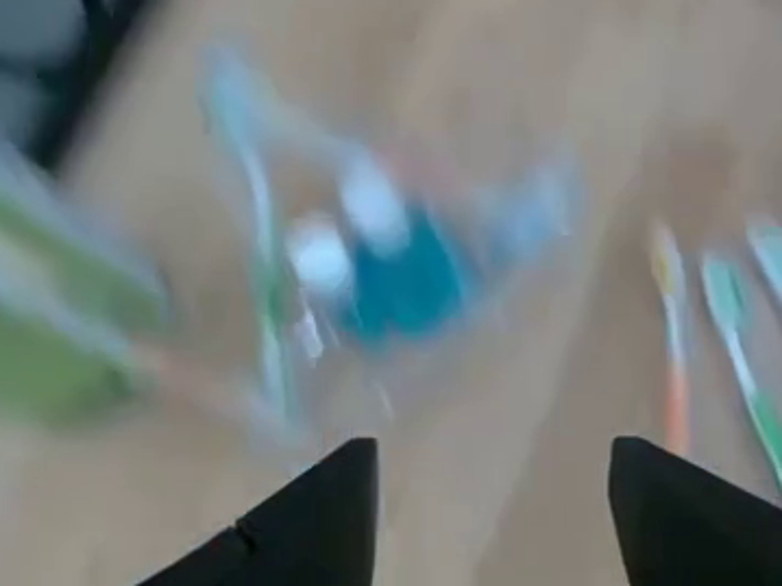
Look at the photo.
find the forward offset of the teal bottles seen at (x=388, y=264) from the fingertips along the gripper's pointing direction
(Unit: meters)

About 0.188 m, forward only.

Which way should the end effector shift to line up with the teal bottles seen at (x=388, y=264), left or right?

Going by the photo, left.

